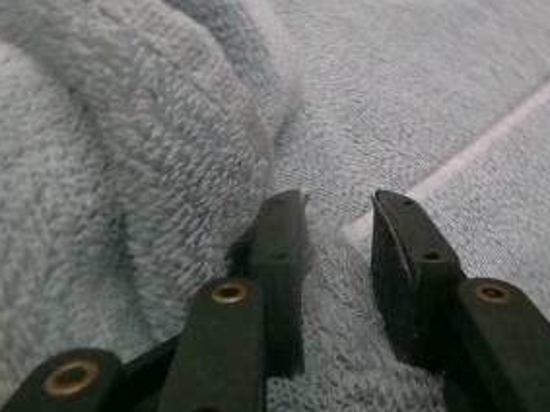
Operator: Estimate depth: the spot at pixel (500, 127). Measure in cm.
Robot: 18.4cm
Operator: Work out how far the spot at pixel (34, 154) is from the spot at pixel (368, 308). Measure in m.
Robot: 0.076m
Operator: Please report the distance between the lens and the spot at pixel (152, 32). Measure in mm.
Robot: 77mm
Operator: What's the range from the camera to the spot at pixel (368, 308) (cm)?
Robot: 9.8cm
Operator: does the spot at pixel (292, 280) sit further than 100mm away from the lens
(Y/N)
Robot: N
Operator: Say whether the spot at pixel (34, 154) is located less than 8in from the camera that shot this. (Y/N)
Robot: Y
